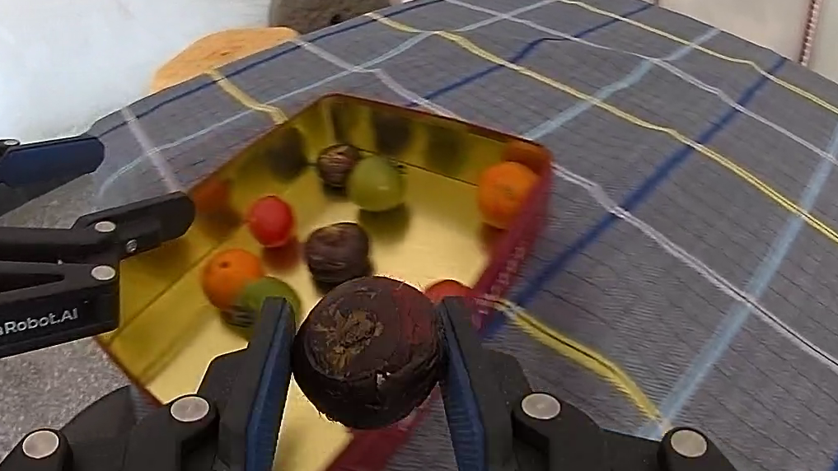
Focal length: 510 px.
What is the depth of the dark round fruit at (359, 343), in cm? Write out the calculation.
Physical size ~ 3.1 cm
Edge pixels: (311, 309), (429, 393)
Size in pixels = sqrt((429 - 311)**2 + (393 - 309)**2) = 145 px
Depth = focal length * physical size / size in pixels = 510 * 3.1 / 145 = 10.9 cm
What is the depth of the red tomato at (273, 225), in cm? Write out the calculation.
Physical size ~ 3.1 cm
Edge pixels: (260, 199), (283, 243)
Size in pixels = sqrt((283 - 260)**2 + (243 - 199)**2) = 50 px
Depth = focal length * physical size / size in pixels = 510 * 3.1 / 50 = 31.6 cm
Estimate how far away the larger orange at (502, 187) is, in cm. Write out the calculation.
Physical size ~ 3.9 cm
Edge pixels: (484, 219), (518, 162)
Size in pixels = sqrt((518 - 484)**2 + (219 - 162)**2) = 66 px
Depth = focal length * physical size / size in pixels = 510 * 3.9 / 66 = 30.1 cm
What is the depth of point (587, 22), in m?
0.55
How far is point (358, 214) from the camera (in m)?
0.34
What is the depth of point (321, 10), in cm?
171.6
